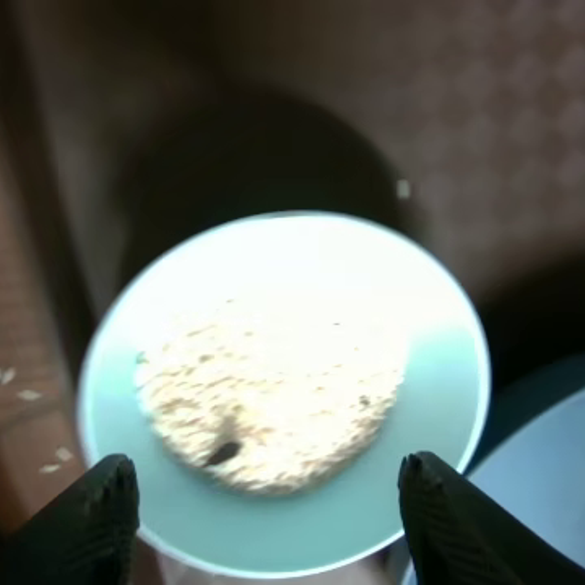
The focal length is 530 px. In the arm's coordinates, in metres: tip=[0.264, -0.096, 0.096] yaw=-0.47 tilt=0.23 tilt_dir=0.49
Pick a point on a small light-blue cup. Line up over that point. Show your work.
Small light-blue cup: pixel (283, 374)
Going straight down, the gripper lands at: (233, 326)
Error right in the image: about 0.018 m
Error up in the image: about -0.019 m
Image right, in the arm's axes = (cos(yaw), sin(yaw)) = (cos(-0.47), sin(-0.47)) = (0.892, -0.453)
Image up, in the arm's axes = (-sin(yaw), cos(yaw)) = (0.453, 0.892)
Move = error right * image right + error up * image up = 0.018 * (0.892, -0.453) + (-0.019) * (0.453, 0.892) = (0.007, -0.025) m
Target = tip + move = (0.264, -0.096) + (0.007, -0.025) = (0.271, -0.121) m
Length of the move = sqrt(0.007^2 + (-0.025)^2) = 0.026 m
Lined up before moving (within 0.02 m)? 0.026 >= 0.02, so no
